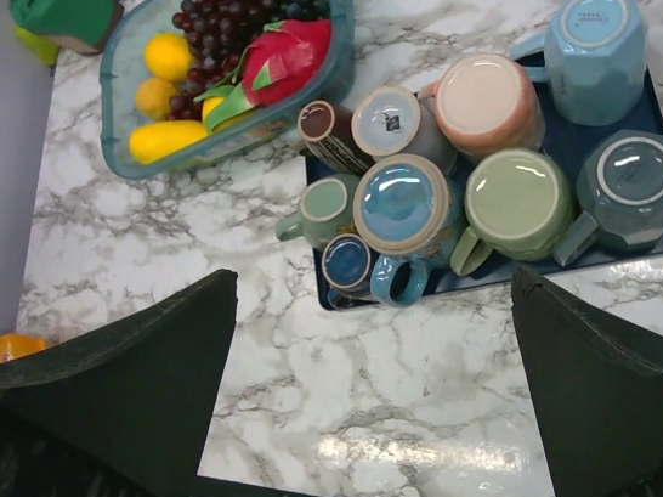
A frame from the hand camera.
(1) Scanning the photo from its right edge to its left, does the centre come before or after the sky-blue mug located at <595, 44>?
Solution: After.
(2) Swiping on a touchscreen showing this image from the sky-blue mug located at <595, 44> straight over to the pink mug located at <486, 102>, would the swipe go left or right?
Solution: Left.
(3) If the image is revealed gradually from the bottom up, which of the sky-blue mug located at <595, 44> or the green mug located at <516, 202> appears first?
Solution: The green mug.
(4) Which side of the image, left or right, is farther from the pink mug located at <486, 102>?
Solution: Left.
